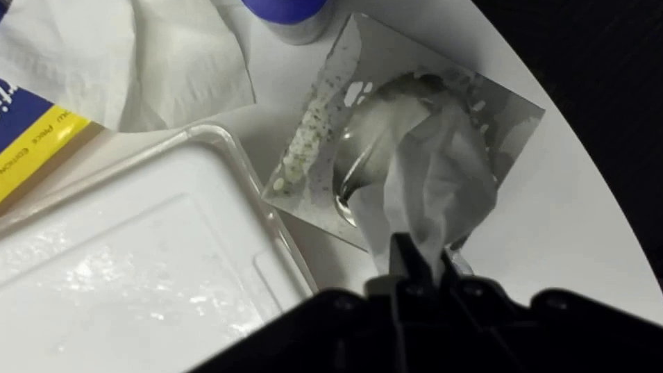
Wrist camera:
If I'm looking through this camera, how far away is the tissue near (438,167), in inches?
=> About 6.5 inches.
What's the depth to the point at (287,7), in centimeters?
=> About 24.5 centimeters.
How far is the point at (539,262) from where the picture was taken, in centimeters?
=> About 42.2 centimeters.
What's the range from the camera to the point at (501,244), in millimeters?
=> About 418 millimeters.
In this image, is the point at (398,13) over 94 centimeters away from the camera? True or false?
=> False.
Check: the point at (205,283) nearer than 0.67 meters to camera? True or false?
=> True.
